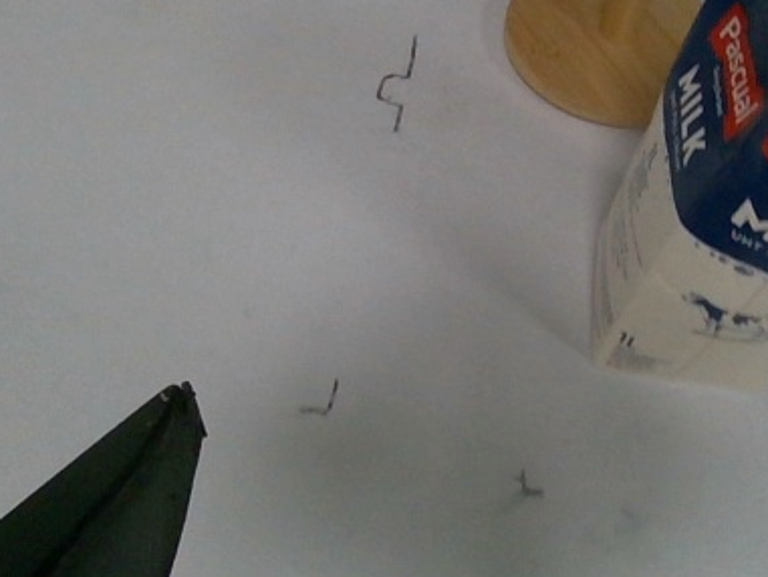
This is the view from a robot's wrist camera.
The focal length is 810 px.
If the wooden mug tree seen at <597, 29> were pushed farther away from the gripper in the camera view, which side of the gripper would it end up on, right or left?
right
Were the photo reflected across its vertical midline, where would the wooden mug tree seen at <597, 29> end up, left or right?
left
